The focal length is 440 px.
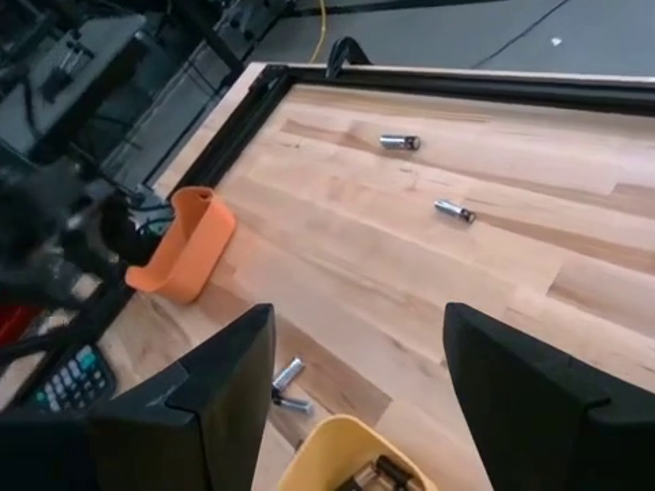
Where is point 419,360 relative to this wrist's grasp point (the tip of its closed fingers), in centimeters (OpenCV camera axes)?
(6.9, 8.0, 27.0)

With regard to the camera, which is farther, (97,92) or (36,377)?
(97,92)

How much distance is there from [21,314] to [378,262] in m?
2.145

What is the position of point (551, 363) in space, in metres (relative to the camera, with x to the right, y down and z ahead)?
(0.037, 0.019, 0.073)

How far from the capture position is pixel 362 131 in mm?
579

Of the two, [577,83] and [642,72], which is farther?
[642,72]

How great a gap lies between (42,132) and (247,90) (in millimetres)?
472

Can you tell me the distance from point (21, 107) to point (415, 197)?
1.112 meters

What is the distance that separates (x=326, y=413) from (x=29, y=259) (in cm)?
28.6

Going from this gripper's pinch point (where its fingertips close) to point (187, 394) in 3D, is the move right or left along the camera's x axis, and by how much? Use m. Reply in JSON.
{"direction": "left", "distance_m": 0.030}

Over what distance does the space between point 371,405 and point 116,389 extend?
372 millimetres

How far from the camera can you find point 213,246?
0.586 metres

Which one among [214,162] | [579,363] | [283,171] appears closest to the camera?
[579,363]

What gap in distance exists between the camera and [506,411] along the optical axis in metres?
0.077

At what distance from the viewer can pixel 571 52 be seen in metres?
1.535

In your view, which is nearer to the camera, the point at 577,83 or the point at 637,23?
the point at 577,83

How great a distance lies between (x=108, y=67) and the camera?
95.0 cm

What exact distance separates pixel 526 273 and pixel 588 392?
13.09 inches

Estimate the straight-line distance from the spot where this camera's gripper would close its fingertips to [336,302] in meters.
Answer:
0.352

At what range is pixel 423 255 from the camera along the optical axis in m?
0.431

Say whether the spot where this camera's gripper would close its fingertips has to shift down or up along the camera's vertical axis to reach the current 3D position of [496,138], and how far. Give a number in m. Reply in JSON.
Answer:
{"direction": "up", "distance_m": 0.129}

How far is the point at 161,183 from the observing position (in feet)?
2.650

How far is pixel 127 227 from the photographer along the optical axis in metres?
0.644

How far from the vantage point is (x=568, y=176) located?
39.2 centimetres

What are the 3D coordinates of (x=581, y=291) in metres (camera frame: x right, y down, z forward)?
(0.195, 0.035, 0.339)

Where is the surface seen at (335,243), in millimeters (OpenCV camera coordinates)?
(9, -2, 503)

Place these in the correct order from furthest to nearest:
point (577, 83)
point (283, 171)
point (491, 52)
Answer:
point (491, 52)
point (283, 171)
point (577, 83)
